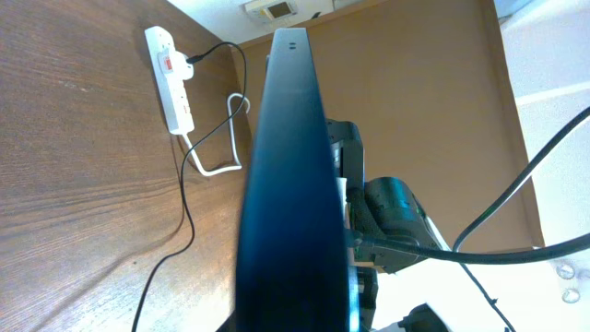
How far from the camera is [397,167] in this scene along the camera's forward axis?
922 millimetres

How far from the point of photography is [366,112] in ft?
3.077

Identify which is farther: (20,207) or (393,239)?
(20,207)

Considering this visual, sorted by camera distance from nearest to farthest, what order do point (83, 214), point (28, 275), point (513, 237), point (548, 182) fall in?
point (28, 275)
point (83, 214)
point (513, 237)
point (548, 182)

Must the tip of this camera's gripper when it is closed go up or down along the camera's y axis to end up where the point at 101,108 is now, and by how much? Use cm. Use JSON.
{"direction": "up", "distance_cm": 11.7}

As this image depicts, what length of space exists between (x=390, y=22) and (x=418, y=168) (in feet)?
1.499

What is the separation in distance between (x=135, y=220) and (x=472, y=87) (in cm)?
92.5

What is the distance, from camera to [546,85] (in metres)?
1.871

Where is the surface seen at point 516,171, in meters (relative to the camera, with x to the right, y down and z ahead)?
(0.637, 0.013, 0.855)

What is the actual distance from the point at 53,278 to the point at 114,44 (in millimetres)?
359

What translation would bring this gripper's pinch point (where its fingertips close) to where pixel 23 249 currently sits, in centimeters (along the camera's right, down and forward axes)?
(-26.9, 4.9, 19.9)

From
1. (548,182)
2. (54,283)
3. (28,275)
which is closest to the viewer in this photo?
(28,275)

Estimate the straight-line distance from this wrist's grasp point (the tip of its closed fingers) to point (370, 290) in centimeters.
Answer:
14.3

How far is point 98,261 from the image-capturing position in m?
0.370

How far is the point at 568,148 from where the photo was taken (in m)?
2.025

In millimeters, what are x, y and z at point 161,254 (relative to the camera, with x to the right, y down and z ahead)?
(-217, 143, 482)

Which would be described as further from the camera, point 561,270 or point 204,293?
point 561,270

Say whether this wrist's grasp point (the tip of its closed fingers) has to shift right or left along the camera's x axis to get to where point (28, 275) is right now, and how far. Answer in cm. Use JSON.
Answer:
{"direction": "left", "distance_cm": 26.4}

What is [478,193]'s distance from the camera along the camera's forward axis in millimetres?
878

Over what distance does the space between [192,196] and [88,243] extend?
0.248 metres

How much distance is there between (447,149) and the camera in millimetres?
891

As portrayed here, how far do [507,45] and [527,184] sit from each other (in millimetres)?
1497

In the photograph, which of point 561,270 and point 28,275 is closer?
point 28,275

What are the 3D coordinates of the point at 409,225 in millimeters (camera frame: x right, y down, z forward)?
(100, 52, 262)

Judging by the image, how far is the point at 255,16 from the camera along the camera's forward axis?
2.684ft

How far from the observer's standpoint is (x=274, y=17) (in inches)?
33.72

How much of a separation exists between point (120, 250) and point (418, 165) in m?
0.802
